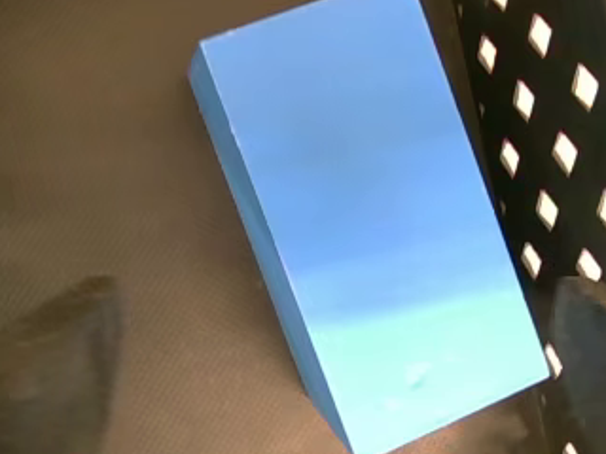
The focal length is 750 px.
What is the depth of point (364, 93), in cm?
13.0
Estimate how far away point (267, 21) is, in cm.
12.8
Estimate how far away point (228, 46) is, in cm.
12.7
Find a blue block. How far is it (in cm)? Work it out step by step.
Pixel: (334, 123)
Endpoints: (293, 10), (444, 424)
Span in pixels = sqrt((444 - 293)**2 + (424 - 10)**2) = 441 px
Actual span ~ 7.8 cm
Depth = focal length * actual span / span in pixels = 750 * 7.8 / 441 = 13.3 cm
